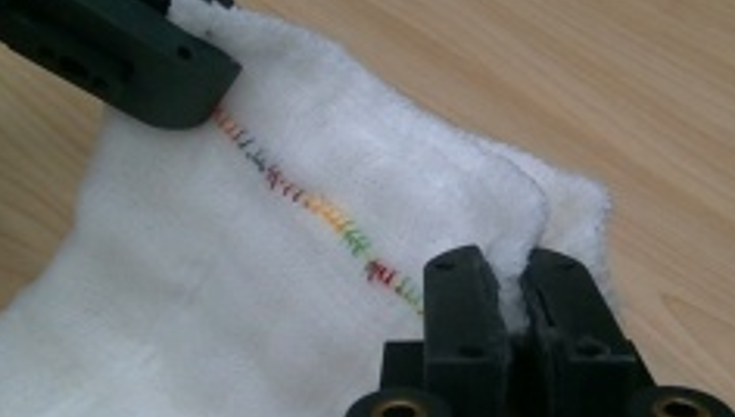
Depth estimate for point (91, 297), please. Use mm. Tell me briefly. The range from the camera to point (91, 297) is 182 mm.
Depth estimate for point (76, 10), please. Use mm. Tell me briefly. The range from the camera to point (76, 10) is 135 mm.
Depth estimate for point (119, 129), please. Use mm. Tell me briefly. The range from the camera to point (119, 129) is 165 mm.
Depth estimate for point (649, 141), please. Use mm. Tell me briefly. The range from the camera to point (649, 141) is 235 mm.
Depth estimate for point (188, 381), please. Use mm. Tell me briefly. The range from the camera to point (188, 381) is 163 mm.
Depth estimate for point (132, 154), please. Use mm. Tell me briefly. The range from the camera to point (132, 154) is 165 mm.
